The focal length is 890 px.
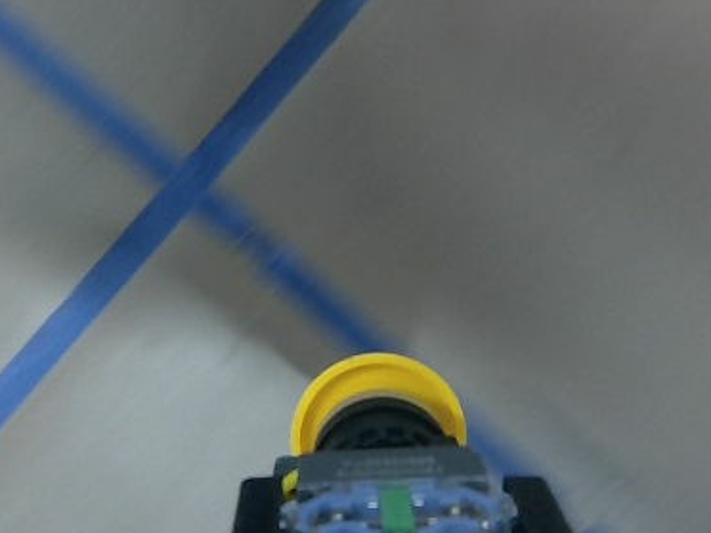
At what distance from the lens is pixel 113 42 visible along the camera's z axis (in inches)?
9.51

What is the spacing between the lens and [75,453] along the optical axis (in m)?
0.26

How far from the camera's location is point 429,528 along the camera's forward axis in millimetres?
136

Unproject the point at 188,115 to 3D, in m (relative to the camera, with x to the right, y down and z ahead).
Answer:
(-0.047, -0.043, 0.247)

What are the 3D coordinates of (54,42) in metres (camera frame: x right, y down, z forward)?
(-0.083, -0.062, 0.240)

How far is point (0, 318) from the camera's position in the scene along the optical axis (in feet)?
0.81

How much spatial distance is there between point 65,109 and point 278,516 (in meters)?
0.14

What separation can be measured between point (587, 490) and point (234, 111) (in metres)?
0.16

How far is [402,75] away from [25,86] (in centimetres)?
10.6

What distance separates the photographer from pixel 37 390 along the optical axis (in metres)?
0.25

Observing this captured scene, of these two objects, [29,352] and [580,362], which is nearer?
[29,352]

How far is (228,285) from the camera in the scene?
0.837ft

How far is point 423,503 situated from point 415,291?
12.5 centimetres

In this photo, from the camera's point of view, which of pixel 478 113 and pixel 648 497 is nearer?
pixel 478 113

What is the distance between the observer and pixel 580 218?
0.27m

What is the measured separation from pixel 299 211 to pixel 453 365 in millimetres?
65

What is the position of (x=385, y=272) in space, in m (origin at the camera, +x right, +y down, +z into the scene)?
(0.009, 0.002, 0.260)

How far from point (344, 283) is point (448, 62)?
7.1cm

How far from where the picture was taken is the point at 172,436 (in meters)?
0.26

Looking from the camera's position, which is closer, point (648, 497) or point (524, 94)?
point (524, 94)

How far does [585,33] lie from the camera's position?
257 millimetres
